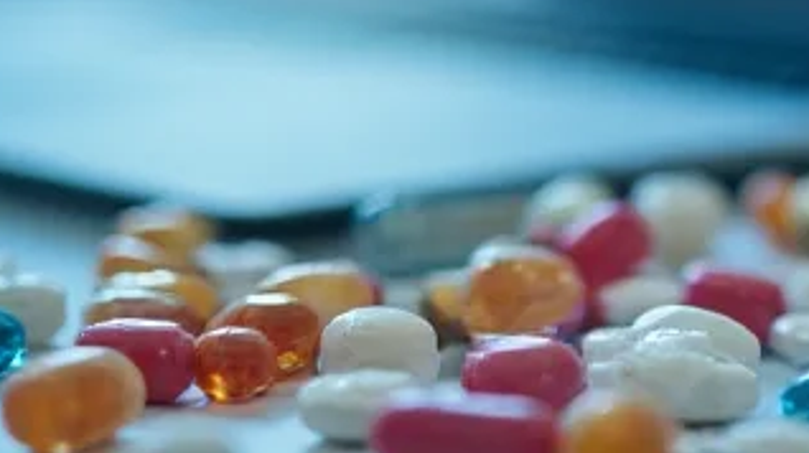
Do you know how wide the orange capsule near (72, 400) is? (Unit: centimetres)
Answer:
1.0 cm
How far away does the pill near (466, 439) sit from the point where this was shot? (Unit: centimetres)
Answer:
31.8 cm
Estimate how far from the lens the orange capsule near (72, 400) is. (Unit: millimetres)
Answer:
326 mm
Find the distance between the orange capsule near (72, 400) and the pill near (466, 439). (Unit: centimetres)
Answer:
4.0 cm
